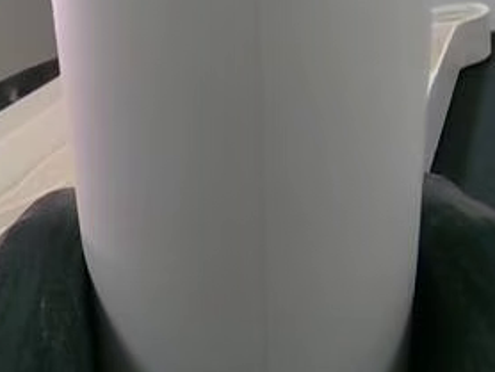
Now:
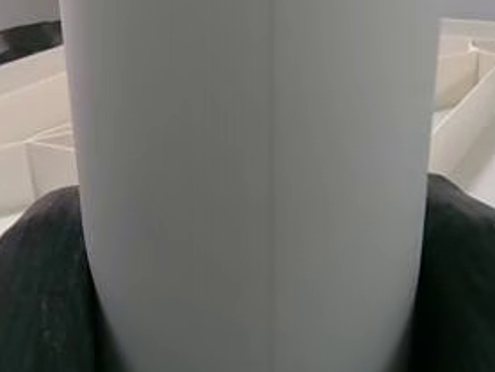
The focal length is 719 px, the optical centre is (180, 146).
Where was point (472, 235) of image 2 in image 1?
on the gripper
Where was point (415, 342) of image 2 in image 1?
on the gripper
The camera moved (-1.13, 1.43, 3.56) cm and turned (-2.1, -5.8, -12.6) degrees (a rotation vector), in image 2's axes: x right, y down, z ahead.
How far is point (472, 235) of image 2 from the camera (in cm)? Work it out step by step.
In image 1: it moves with the camera, so can't triangulate
Estimated depth ≈ 6.9 cm
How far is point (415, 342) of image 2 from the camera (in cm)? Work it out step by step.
In image 1: it moves with the camera, so can't triangulate
Estimated depth ≈ 7.1 cm
